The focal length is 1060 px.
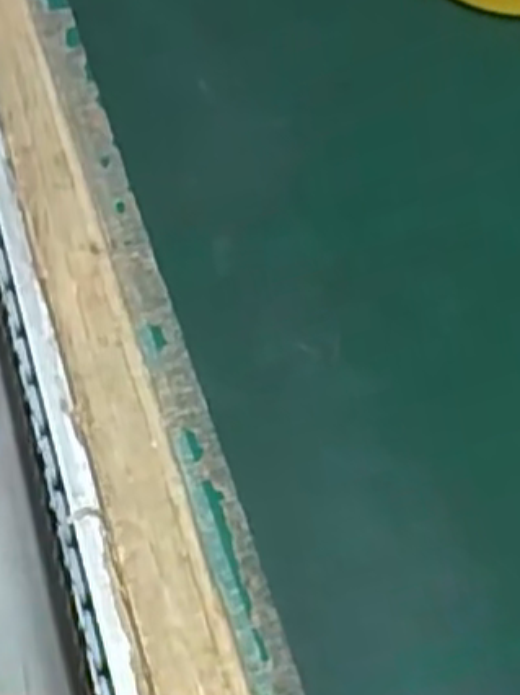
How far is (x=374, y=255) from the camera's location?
1.225ft

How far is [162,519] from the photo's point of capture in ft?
1.01

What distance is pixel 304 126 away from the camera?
0.41 m

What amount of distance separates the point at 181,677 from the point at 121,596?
2.9cm

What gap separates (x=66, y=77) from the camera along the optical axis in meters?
0.40

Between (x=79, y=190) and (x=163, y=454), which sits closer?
(x=163, y=454)

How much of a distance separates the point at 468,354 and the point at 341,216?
0.216 feet

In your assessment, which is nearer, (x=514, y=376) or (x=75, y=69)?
(x=514, y=376)

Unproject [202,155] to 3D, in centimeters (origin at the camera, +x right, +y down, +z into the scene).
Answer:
(-2.1, -7.1, 39.3)

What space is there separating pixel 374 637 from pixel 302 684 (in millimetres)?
26

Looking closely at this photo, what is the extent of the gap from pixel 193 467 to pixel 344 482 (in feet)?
0.15

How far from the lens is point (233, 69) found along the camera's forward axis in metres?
0.41

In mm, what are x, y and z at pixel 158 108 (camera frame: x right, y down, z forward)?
(-39, -92, 405)

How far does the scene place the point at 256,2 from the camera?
43.3 centimetres

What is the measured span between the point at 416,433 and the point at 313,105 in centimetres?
14.2

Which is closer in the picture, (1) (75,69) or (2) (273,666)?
(2) (273,666)

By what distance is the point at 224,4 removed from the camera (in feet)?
1.41

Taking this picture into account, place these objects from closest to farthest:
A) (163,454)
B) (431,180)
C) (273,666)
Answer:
(273,666) → (163,454) → (431,180)

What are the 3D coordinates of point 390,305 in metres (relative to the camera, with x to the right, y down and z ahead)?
(0.043, -0.014, 0.364)

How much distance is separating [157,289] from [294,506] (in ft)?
0.28

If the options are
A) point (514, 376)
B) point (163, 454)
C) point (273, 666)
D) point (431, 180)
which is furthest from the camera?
point (431, 180)

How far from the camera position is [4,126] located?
388mm

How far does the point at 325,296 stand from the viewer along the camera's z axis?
0.36 meters
